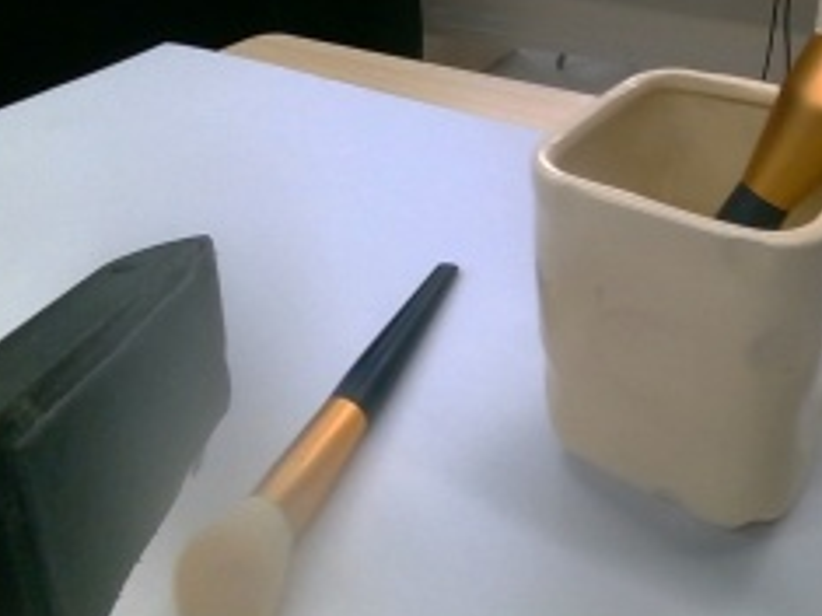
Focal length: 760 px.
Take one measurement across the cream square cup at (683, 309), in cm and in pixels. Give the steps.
True size: about 12.9 cm
Edge pixels: (647, 492), (730, 77)
Size in pixels = sqrt((730 - 647)^2 + (492 - 77)^2) = 423 px
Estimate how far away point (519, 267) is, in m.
0.34
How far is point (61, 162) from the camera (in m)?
0.46
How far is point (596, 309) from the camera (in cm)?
20.1
